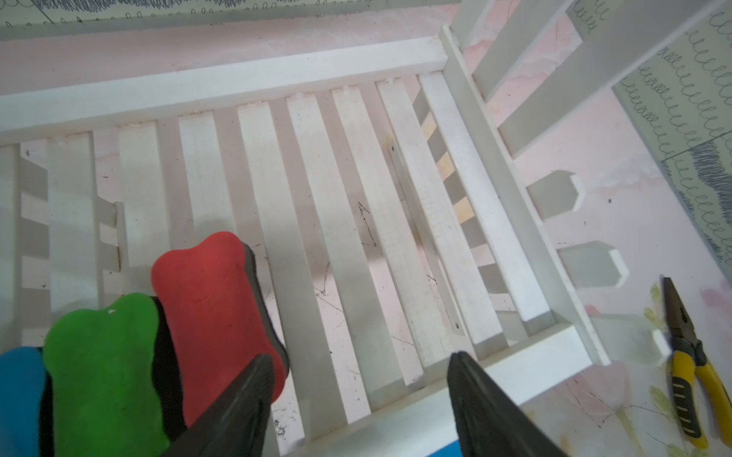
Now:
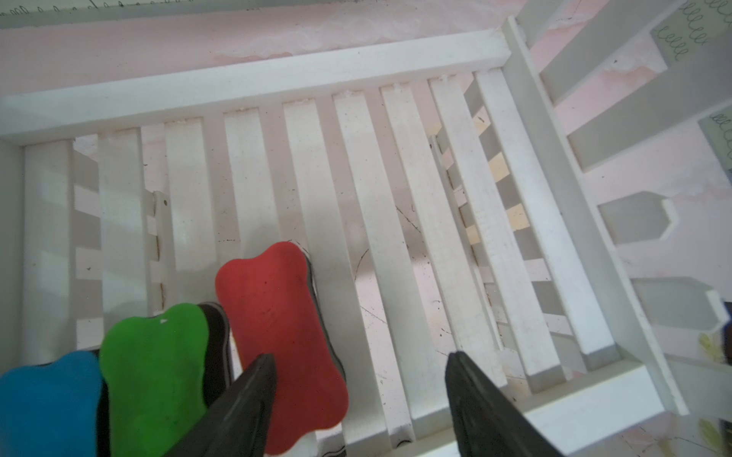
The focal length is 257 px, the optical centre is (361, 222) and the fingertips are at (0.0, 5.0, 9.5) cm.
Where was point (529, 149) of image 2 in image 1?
[468, 141]
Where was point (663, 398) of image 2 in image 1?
[590, 352]
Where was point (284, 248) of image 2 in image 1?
[222, 238]
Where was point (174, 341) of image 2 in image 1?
[123, 330]
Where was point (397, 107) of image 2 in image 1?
[346, 107]
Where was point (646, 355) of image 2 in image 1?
[574, 316]
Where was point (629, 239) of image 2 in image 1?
[552, 214]
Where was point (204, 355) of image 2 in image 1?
[154, 342]
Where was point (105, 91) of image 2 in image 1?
[55, 96]
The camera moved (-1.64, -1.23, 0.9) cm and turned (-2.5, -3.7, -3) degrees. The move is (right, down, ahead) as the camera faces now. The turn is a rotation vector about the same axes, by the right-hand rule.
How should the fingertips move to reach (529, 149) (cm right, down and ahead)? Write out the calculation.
Same point in image 1: (468, 141)
Lens distortion: small
Without the rotation = (468, 141) rotated by (2.5, 3.7, 3) degrees = (494, 132)
Parallax in x = 494 - 529 = -35 px
Pixels from centre = 494 - 361 = 133 px
Depth = (focal length * move right - pixels from centre * move ahead) / parallax = (257 * (-1.64) - 133 * 0.9) / (-35) = (-421.48 - 119.7) / (-35) = -541.18 / (-35) = 15.5 cm
Right of the camera ~ 10.2 cm
Down from the camera ~ -4.1 cm
Offset = (right, down, depth) - fingertips = (10.2, -4.1, 15.5) - (0.0, 5.0, 9.5) = (10.2, -9.1, 6.0) cm
Is that point where the fingertips would close? no
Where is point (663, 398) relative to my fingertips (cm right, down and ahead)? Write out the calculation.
Same point in image 1: (590, 352)
Lens distortion: small
Without the rotation = (590, 352) rotated by (2.5, 3.7, 3) degrees = (609, 358)
Parallax in x = 609 - 663 = -54 px
Pixels from centre = 609 - 361 = 248 px
Depth = (focal length * move right - pixels from centre * move ahead) / parallax = (257 * (-1.64) - 248 * 0.9) / (-54) = (-421.48 - 223.2) / (-54) = -644.68 / (-54) = 11.9 cm
Right of the camera ~ 14.1 cm
Down from the camera ~ 7.6 cm
Offset = (right, down, depth) - fingertips = (14.1, 7.6, 11.9) - (0.0, 5.0, 9.5) = (14.1, 2.6, 2.4) cm
Is that point where the fingertips would close? no
